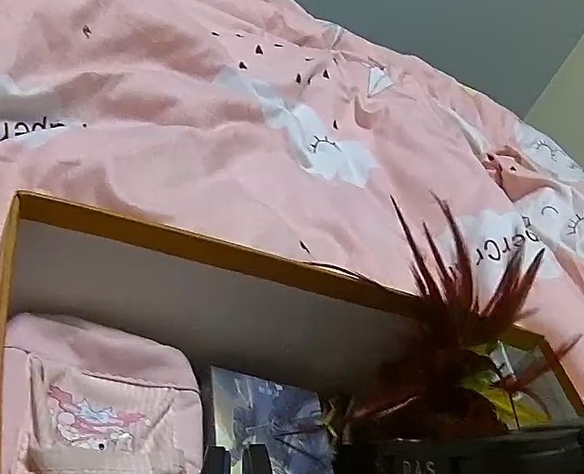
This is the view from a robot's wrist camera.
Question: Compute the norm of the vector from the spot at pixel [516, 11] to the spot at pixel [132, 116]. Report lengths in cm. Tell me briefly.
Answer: Straight line: 224.0 cm.

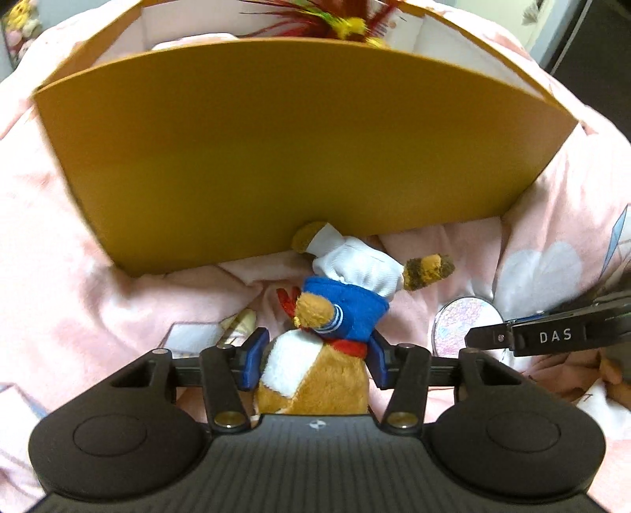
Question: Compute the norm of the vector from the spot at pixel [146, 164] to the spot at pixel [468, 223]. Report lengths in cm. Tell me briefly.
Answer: Straight line: 22.1 cm.

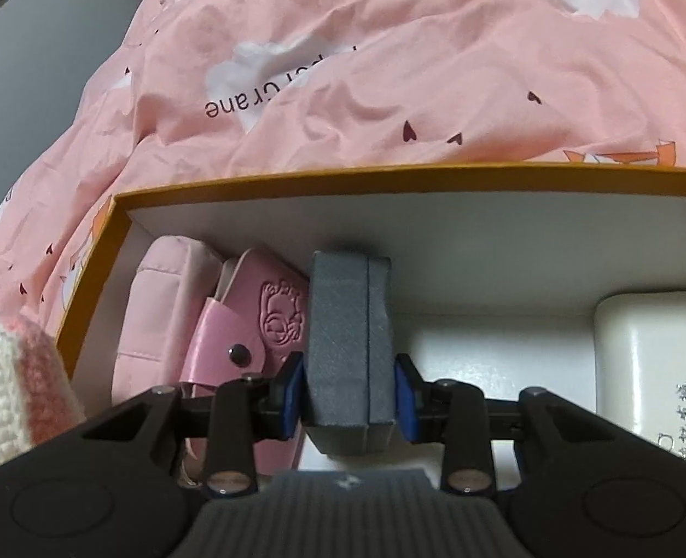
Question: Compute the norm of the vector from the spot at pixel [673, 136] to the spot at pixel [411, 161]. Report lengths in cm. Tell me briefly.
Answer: Straight line: 19.5 cm.

